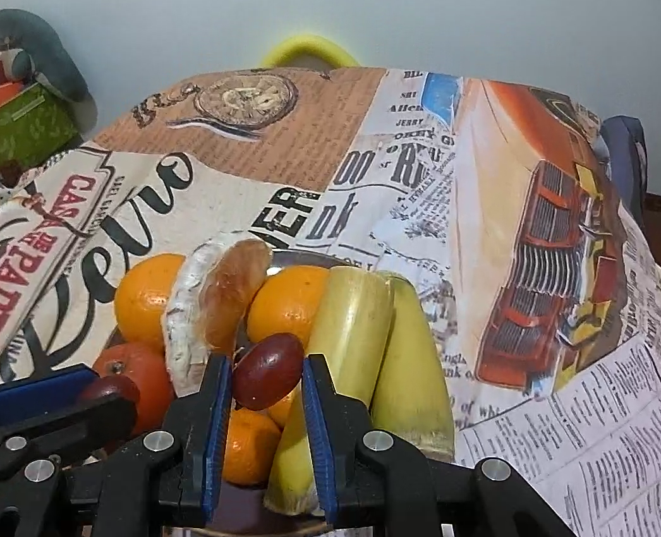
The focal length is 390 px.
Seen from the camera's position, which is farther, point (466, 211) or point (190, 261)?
point (466, 211)

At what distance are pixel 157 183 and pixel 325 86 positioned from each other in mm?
269

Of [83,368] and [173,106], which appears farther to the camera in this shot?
[173,106]

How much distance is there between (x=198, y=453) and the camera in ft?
0.233

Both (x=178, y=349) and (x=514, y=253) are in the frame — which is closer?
(x=178, y=349)

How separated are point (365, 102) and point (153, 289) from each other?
368mm

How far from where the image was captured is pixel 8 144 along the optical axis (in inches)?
38.66

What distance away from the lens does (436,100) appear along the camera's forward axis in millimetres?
423

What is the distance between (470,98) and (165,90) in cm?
40.0

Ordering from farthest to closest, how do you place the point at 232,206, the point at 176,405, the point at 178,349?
the point at 232,206
the point at 178,349
the point at 176,405

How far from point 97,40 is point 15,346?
1.385 meters

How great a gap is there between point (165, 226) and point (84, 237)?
0.090m

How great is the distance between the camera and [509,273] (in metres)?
0.264

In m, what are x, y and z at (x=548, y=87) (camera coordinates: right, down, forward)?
(0.753, -0.586, 1.055)

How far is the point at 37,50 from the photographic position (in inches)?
38.11

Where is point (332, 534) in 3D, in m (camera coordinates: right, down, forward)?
(0.006, 0.124, 0.153)

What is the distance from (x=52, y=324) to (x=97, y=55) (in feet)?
4.533

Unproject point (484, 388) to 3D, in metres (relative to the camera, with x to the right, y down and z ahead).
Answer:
(0.090, 0.067, 0.206)

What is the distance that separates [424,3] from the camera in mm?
953

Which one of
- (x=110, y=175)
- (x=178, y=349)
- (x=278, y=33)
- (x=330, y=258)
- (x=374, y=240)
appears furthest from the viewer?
(x=278, y=33)

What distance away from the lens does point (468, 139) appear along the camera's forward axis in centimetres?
36.9

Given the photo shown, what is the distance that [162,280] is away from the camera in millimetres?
201

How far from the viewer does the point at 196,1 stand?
0.998 meters
